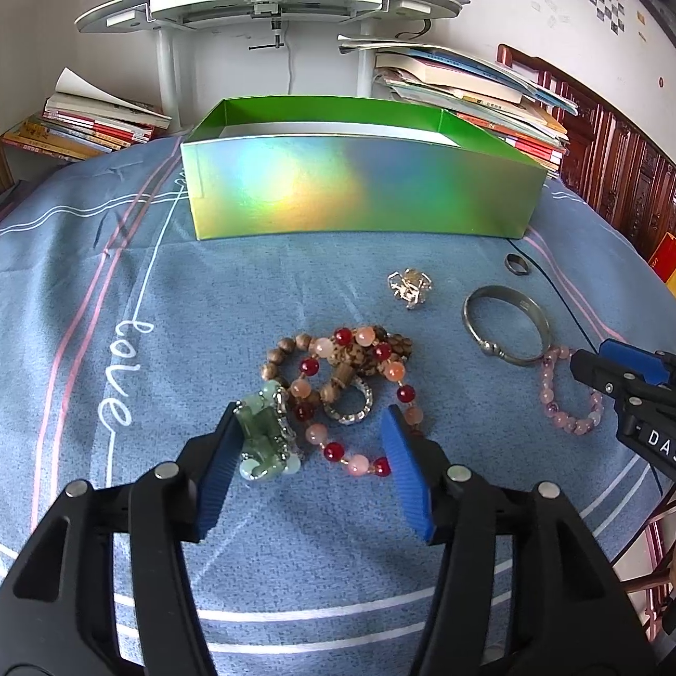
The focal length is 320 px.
- Can you tell whether the silver brooch is broader than 4.2 centimetres?
A) No
B) Yes
- A) No
- I want to know how far the green jade pendant is from the camera.
A) 10.6 centimetres
B) 21.6 centimetres
C) 2.6 centimetres
D) 5.2 centimetres
- A) 10.6 centimetres
- Give the depth of the open shiny green box relative to the camera.
A) 5.3 centimetres
B) 18.1 centimetres
C) 9.8 centimetres
D) 2.9 centimetres
- B) 18.1 centimetres
- At what distance from the camera does the silver brooch appear?
A) 10.1 centimetres
B) 16.2 centimetres
C) 26.1 centimetres
- B) 16.2 centimetres
- Calculate the distance from the open shiny green box @ (364, 172) to the green jade pendant @ (265, 437).
A) 10.3 centimetres
B) 41.0 centimetres
C) 25.8 centimetres
D) 16.3 centimetres
- D) 16.3 centimetres
